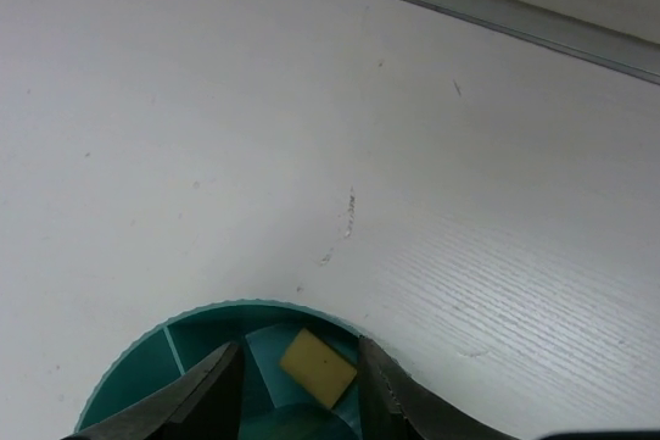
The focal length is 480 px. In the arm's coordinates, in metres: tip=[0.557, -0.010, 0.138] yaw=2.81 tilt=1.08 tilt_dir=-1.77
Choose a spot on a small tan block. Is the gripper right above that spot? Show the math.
Small tan block: pixel (312, 365)
Where the gripper would land: (341, 361)
Gap right in the image: about -0.014 m
Gap up in the image: about -0.002 m
Image right, in the arm's axes = (cos(yaw), sin(yaw)) = (cos(2.81), sin(2.81)) = (-0.946, 0.326)
Image up, in the arm's axes = (-sin(yaw), cos(yaw)) = (-0.326, -0.946)
Move = gap right * image right + gap up * image up = -0.014 * (-0.946, 0.326) + (-0.002) * (-0.326, -0.946) = (0.014, -0.003) m
Goal = tip + move = (0.557, -0.010) + (0.014, -0.003) = (0.571, -0.013) m
Distance to move = sqrt(0.014^2 + (-0.003)^2) = 0.014 m
Lined up (within 0.02 m)? 0.014 < 0.02, so yes
